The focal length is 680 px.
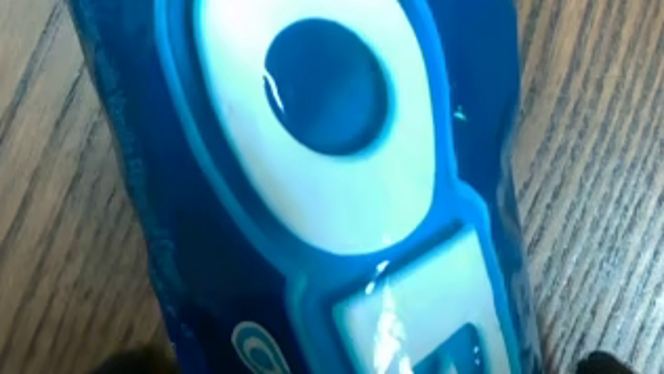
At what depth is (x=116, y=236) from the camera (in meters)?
0.099

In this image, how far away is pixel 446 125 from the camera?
0.201 ft

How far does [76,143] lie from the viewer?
97 mm

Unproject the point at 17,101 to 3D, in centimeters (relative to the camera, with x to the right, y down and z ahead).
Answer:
(-4.4, -1.2, 9.6)

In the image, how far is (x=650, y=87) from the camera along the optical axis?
0.101 meters

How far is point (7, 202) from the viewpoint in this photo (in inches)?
3.85

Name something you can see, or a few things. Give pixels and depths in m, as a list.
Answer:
- blue cookie packet (316,85): 0.058 m

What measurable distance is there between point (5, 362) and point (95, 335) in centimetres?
1.3

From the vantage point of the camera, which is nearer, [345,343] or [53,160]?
[345,343]

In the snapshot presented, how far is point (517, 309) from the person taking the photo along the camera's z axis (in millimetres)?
68

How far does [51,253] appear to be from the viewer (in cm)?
9.9

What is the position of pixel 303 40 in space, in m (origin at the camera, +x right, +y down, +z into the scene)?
(-0.002, -0.012, 0.058)

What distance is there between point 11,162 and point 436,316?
67mm

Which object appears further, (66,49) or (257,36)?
(66,49)

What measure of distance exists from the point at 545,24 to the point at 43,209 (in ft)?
0.254

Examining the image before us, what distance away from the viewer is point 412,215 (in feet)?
0.198

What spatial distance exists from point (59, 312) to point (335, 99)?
0.062 metres
